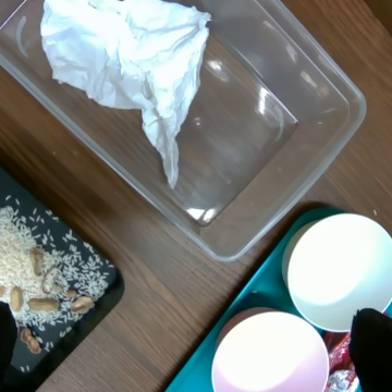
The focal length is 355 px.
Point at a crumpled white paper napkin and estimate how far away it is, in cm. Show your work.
Position in the image: (128, 54)
Opposite edges: (53, 73), (193, 99)
Size in pixels = √((193 - 53)² + (99 - 73)²) = 142 px
True size ≈ 13.5 cm
Depth = focal length · true size / size in pixels = 355 · 13.5 / 142 = 33.8 cm
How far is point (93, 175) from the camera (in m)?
0.363
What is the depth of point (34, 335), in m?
0.362
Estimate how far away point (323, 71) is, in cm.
29.4
